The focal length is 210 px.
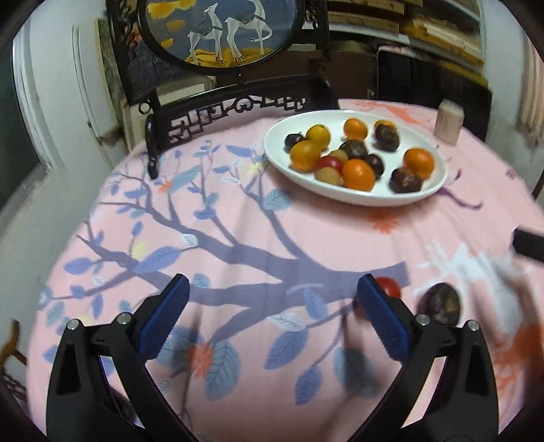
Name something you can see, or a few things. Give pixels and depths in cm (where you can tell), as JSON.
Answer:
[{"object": "pink drink can", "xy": [448, 122]}, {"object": "dark brown fruit", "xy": [443, 303]}, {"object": "white oval plate", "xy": [282, 131], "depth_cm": 30.0}, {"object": "red cherry tomato", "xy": [390, 286], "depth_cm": 12.0}]

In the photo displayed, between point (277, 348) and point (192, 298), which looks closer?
point (277, 348)

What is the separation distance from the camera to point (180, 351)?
0.12 m

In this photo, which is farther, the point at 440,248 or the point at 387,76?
the point at 387,76

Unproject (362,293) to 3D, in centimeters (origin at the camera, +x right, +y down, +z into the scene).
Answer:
(5.2, 4.4, 10.6)

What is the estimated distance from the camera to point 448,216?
180 mm

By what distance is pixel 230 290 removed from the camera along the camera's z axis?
0.15m

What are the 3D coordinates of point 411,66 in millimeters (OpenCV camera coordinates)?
(1500, -1598, 1418)

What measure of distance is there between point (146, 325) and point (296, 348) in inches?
3.78

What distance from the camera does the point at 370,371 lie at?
0.10 m

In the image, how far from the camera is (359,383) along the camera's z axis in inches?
3.69

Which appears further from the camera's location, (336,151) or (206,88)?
(206,88)

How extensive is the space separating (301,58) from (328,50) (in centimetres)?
69.0

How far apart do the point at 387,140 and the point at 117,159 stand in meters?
1.44

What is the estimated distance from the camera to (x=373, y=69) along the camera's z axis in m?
0.81

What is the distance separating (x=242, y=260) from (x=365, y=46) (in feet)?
4.21

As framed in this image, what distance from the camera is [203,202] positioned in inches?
9.11

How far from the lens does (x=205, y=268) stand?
17.0 centimetres
